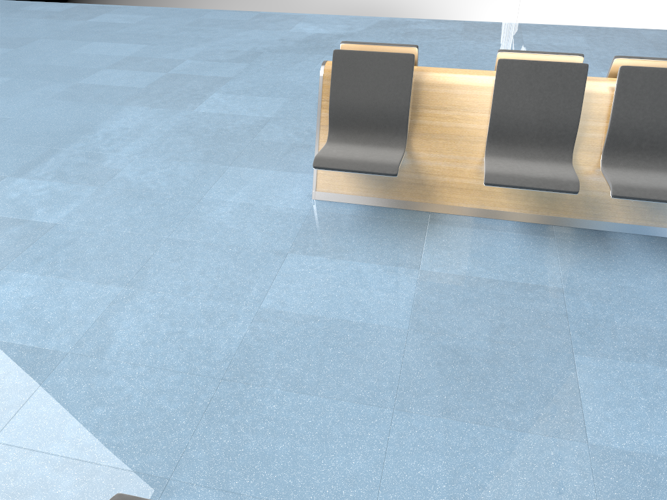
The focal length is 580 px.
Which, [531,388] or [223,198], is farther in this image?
[223,198]

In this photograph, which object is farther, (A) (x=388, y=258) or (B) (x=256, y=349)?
(A) (x=388, y=258)

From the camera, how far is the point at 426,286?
300 cm

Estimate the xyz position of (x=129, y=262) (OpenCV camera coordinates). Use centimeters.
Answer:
(-113, 7, 319)

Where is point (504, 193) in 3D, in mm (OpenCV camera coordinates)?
(1039, -343, 3511)

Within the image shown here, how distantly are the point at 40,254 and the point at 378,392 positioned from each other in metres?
2.11

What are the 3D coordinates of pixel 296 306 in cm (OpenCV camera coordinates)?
(-19, 28, 287)

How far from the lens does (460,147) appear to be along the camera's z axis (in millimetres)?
3504

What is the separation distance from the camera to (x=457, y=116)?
11.4ft

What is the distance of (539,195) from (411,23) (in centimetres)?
515

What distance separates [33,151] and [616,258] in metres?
4.14

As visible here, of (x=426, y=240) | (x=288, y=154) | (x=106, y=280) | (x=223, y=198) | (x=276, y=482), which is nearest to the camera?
(x=276, y=482)

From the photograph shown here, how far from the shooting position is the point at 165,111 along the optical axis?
513 centimetres

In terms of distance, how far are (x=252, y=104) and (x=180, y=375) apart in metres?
3.35

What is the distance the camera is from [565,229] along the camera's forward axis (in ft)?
11.3

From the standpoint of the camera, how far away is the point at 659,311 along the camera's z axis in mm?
2820

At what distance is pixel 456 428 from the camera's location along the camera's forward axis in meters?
2.24

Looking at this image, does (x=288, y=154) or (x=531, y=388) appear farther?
(x=288, y=154)

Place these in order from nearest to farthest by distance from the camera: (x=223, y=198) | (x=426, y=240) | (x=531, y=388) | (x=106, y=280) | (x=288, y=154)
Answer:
(x=531, y=388) → (x=106, y=280) → (x=426, y=240) → (x=223, y=198) → (x=288, y=154)

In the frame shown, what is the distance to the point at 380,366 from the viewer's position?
252 cm

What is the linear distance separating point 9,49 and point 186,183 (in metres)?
4.51

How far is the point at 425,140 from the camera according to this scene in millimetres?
3540

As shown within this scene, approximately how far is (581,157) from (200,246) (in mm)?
2270
